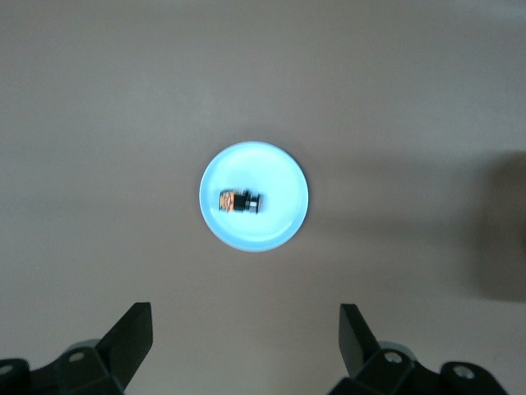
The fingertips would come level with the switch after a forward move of 36.9 centimetres.
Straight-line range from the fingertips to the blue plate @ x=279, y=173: 39.1 centimetres.
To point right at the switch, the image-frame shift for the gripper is up.
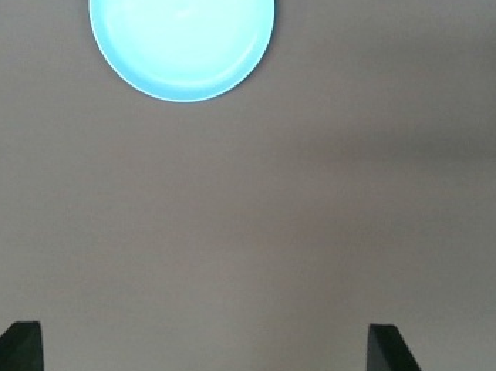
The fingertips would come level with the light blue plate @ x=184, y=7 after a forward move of 40.8 centimetres.
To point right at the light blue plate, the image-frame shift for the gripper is up.
